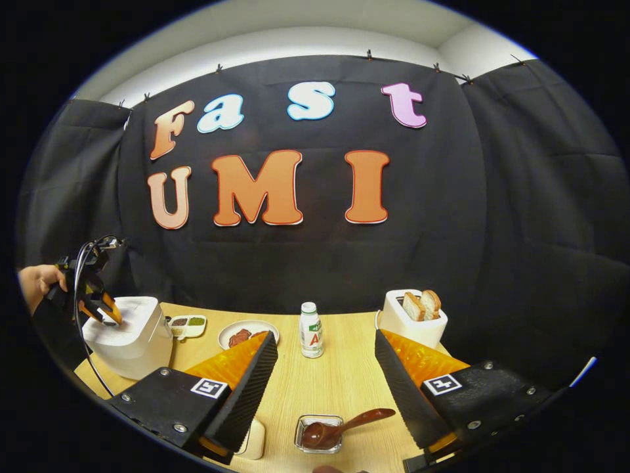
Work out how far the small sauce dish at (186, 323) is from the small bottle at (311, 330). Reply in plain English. The actual distance between the small sauce dish at (186, 323) and the small bottle at (311, 330) is close to 52.2 cm.
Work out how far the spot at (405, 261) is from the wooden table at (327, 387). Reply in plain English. The actual distance between the spot at (405, 261) and the wooden table at (327, 387) is close to 57.8 cm.
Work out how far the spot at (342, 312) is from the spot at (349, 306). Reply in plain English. The actual distance between the spot at (342, 312) and the spot at (349, 306) is close to 4.2 cm.
